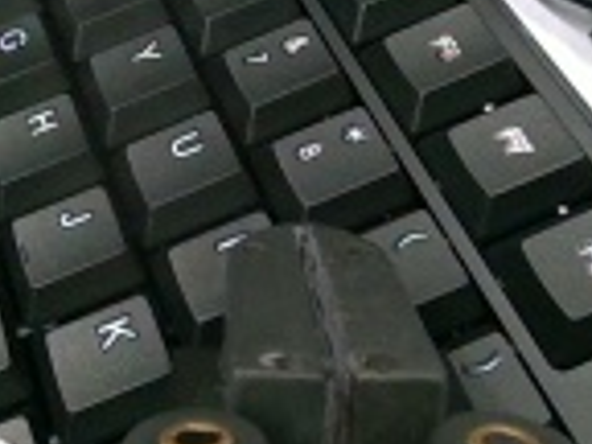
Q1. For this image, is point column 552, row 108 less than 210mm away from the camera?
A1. yes

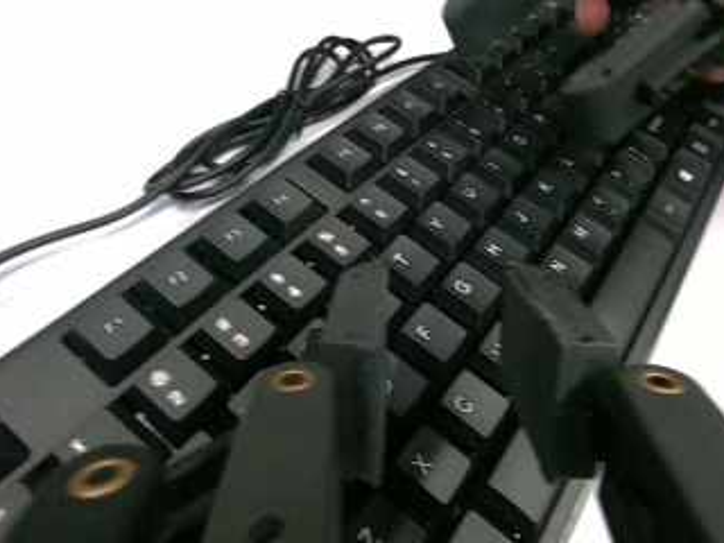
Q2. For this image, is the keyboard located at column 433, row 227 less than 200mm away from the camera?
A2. yes

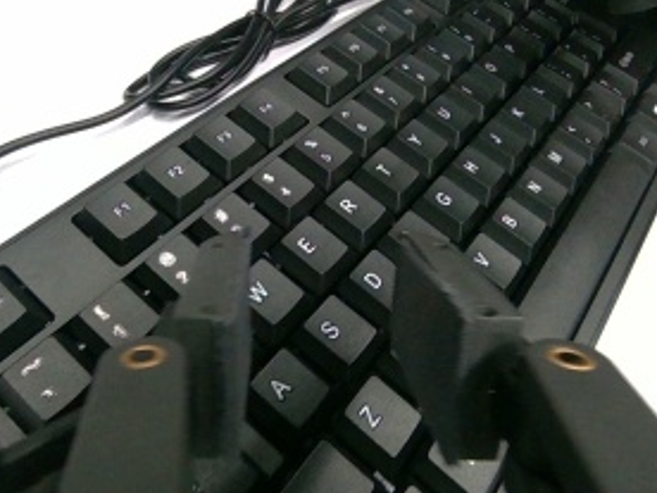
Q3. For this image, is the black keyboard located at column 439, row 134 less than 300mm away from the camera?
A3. yes

